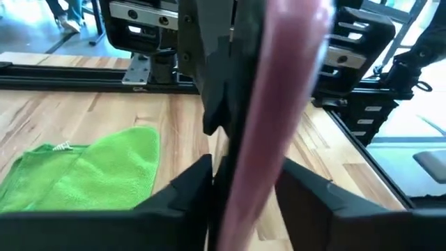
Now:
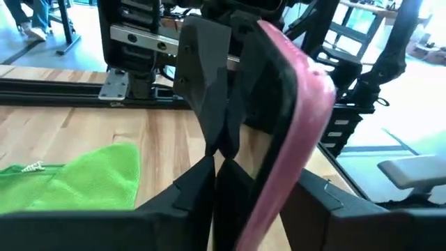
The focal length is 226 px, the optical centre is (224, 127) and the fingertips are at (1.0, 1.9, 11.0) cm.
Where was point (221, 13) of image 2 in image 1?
out of view
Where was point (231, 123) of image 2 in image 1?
[229, 95]
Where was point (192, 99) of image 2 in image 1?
[197, 77]
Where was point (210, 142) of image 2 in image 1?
[210, 115]
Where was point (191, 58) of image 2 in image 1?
[192, 30]
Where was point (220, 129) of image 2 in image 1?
[219, 102]
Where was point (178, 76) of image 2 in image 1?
[181, 52]
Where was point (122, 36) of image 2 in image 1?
[123, 13]
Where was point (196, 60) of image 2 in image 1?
[197, 31]
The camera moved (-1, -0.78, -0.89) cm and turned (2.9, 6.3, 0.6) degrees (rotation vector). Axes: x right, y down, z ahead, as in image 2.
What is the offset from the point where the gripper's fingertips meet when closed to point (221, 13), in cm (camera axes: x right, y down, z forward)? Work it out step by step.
In image 1: out of view, so can't triangulate
Depth by eye: about 15.9 cm
Right of the camera = (x - centre x) * depth / focal length = (221 - 224) * 15.9 / 226 = -0.2 cm
Down from the camera = (y - centre y) * depth / focal length = (13 - 127) * 15.9 / 226 = -8.0 cm
Offset = (right, down, depth) - fingertips = (-0.2, -8.0, 15.9) - (1.0, 1.9, 11.0) = (-1.2, -9.9, 4.9) cm
Between the fingers? no
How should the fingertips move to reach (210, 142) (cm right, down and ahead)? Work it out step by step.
In image 1: (210, 115)
Lens distortion: small
Corrected for the turn = (210, 115) rotated by (-2.9, -6.3, -0.6) degrees = (185, 127)
Parallax in x = 185 - 210 = -25 px
Pixels from centre = 185 - 224 = -39 px
Depth = (focal length * move right - pixels from centre * move ahead) / parallax = (226 * (-1) - (-39) * (-0.89)) / (-25) = (-226 - 34.71) / (-25) = -260.71 / (-25) = 10.4 cm
Right of the camera = (x - centre x) * depth / focal length = (210 - 224) * 10.4 / 226 = -0.6 cm
Down from the camera = (y - centre y) * depth / focal length = (142 - 127) * 10.4 / 226 = 0.7 cm
Offset = (right, down, depth) - fingertips = (-0.6, 0.7, 10.4) - (1.0, 1.9, 11.0) = (-1.6, -1.2, -0.6) cm
Between the fingers? maybe
